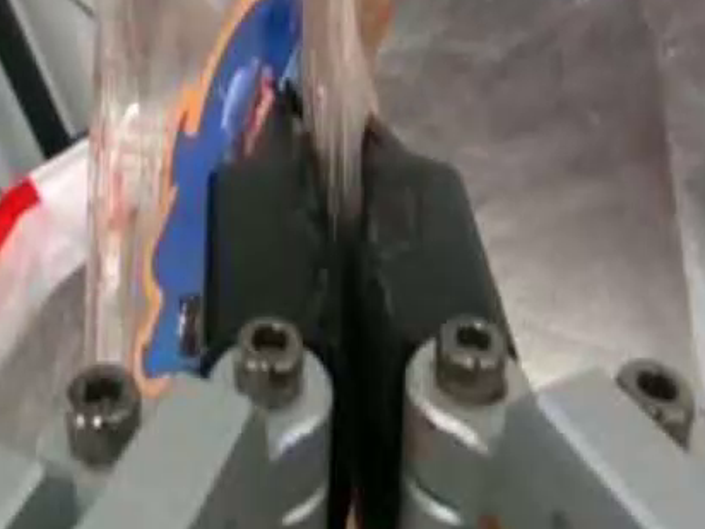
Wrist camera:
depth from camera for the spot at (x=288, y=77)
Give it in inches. 5.4 inches
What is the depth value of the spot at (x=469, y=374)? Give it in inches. 3.7 inches
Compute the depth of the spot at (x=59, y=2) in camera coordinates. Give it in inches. 66.9 inches
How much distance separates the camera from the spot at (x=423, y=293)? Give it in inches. 4.1 inches
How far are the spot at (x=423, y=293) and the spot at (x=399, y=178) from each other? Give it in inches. 0.8 inches
